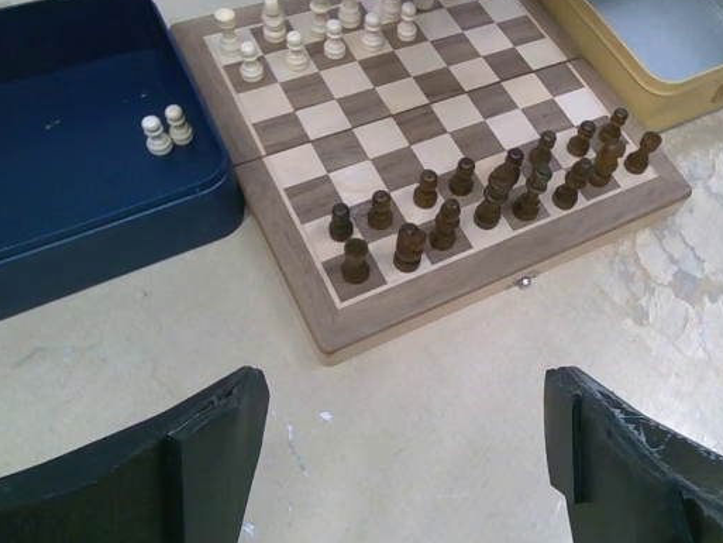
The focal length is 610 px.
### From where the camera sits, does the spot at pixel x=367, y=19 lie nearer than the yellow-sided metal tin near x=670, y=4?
Yes.

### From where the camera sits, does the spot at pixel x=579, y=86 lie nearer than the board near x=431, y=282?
No.

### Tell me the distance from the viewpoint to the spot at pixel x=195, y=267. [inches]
It's about 15.9 in away.

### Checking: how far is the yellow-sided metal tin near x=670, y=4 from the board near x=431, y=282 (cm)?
Around 39.7 cm, point to point.

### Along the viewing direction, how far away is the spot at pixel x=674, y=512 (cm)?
The camera is 7.1 cm from the spot at pixel x=674, y=512.

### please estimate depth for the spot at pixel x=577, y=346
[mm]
379 mm, roughly.

